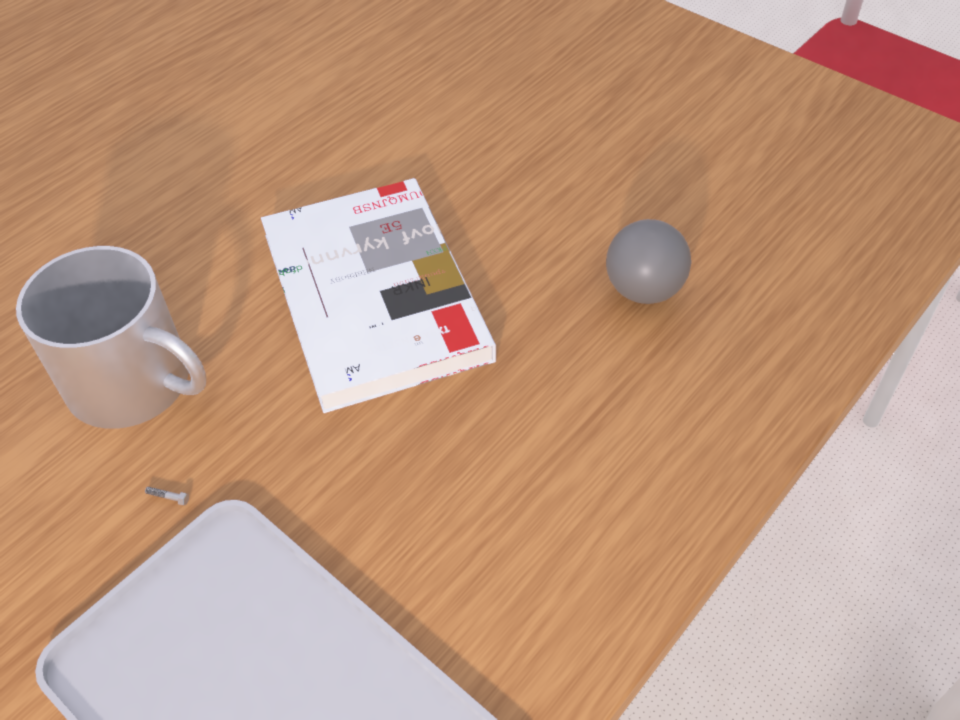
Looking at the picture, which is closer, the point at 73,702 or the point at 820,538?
the point at 73,702

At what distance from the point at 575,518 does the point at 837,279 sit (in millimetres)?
293

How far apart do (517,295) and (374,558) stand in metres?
0.238

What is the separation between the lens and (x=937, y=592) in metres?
1.610

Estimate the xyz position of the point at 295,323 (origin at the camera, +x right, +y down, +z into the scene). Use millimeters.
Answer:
(-137, -27, 756)

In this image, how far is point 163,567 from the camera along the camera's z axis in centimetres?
63.2

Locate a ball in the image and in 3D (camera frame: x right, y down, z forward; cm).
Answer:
(648, 261), at (11.9, -6.9, 71.6)

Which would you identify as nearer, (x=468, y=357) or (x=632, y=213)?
(x=468, y=357)

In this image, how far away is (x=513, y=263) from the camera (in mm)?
791

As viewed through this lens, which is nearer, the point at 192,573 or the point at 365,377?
the point at 192,573

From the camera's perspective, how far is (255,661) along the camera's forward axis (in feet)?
1.945

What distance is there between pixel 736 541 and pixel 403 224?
347mm

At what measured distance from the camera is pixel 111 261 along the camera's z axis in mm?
694

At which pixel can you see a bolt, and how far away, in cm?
(168,495), 66.0 cm

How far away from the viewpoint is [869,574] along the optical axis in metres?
1.631

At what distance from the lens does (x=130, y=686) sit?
0.585 m

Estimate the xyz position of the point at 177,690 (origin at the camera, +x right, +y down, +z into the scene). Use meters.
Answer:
(-0.173, 0.189, 0.583)

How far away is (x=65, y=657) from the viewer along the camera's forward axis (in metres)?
0.597

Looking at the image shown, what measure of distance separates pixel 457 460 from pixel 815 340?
27.6 cm
